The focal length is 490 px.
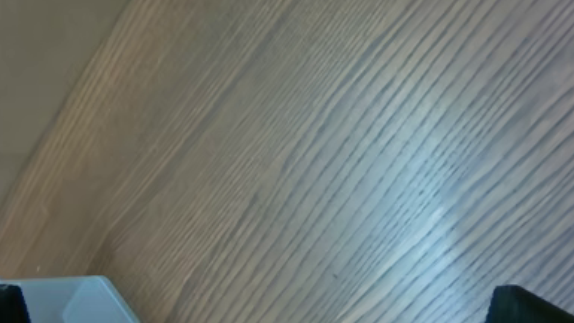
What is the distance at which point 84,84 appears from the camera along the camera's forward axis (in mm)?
520

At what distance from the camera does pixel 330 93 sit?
403 millimetres

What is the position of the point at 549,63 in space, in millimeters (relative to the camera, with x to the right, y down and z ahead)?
(179, -68, 340)

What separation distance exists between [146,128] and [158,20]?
0.113 meters

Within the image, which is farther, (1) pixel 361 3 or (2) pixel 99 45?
(2) pixel 99 45

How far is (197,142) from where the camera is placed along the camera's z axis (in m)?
0.454

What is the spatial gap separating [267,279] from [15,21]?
0.332 metres

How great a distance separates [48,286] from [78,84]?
218 millimetres

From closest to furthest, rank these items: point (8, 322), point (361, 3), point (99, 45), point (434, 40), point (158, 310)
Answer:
point (8, 322)
point (434, 40)
point (361, 3)
point (158, 310)
point (99, 45)

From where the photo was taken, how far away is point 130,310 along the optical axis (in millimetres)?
478

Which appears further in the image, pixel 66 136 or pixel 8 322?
pixel 66 136

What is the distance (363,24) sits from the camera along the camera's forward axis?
0.394 m

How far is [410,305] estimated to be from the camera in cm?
37.1

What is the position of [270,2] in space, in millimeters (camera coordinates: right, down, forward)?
(-15, -144, 429)

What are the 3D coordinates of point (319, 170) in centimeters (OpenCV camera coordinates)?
(2.6, 0.7, 40.4)

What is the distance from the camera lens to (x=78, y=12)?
18.49 inches

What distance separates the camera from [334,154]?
0.399m

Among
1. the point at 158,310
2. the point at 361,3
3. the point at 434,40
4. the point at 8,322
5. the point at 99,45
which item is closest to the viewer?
the point at 8,322

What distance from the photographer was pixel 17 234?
0.553 metres

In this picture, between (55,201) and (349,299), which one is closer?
(349,299)

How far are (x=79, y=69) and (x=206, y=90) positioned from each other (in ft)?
0.557

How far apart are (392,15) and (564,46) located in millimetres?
120

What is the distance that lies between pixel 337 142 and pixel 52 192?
0.338 meters
